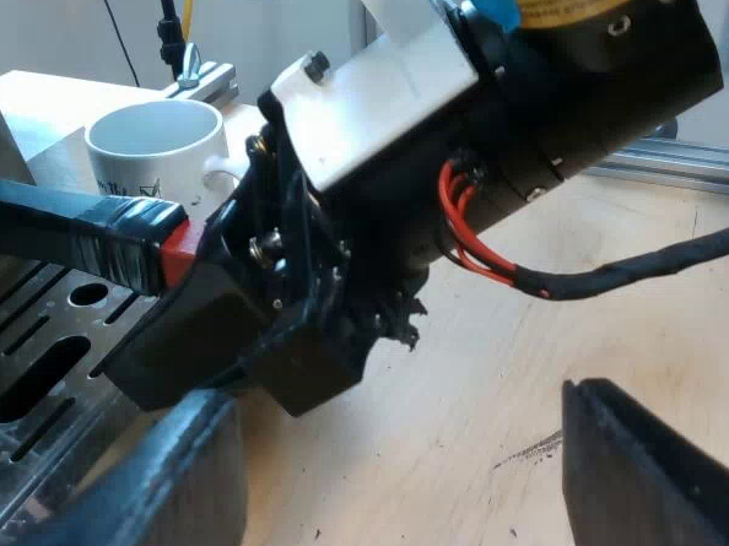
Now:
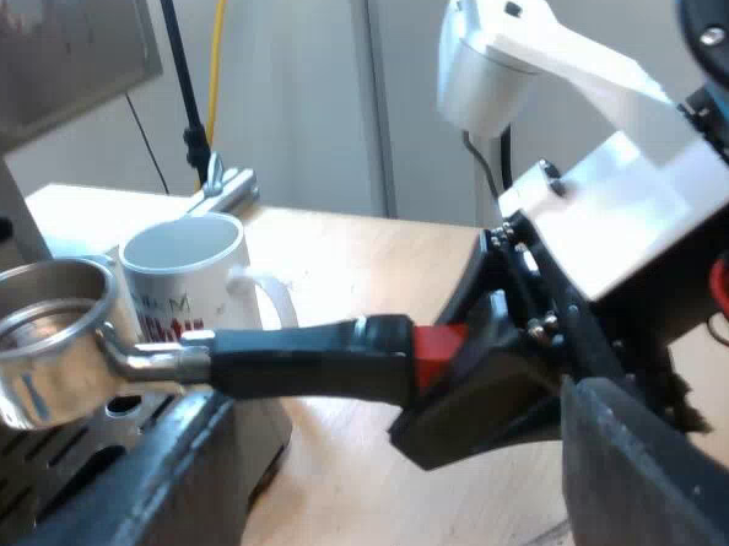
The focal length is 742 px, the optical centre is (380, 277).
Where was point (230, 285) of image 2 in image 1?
[206, 176]
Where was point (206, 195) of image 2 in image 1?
[181, 87]
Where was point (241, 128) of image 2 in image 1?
[219, 27]
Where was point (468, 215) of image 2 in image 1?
hidden
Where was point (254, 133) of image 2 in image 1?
[234, 33]
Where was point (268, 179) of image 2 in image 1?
[247, 85]
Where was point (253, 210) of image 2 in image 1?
[233, 106]
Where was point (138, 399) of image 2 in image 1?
[103, 290]
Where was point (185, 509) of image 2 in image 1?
on the gripper
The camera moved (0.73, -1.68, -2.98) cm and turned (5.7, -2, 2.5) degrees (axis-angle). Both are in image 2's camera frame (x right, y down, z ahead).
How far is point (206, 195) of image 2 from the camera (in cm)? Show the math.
Match in image 1: (181, 87)
Lens distortion: small
With the camera's turn undone = (181, 87) rotated by (-5.7, 2, -2.5) degrees = (206, 173)
Disparity in y = 173 - 195 = -22 px
Pixels from centre = 173 - 277 = -104 px
Depth = (focal length * move down - pixels from centre * move ahead) / disparity = (742 * (-1.68) - (-104) * (-2.98)) / (-22) = (-1246.56 - 309.92) / (-22) = -1556.48 / (-22) = 70.7 cm
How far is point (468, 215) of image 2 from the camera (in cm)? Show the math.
Match in image 1: hidden, so can't triangulate
Estimated depth ~ 135.7 cm
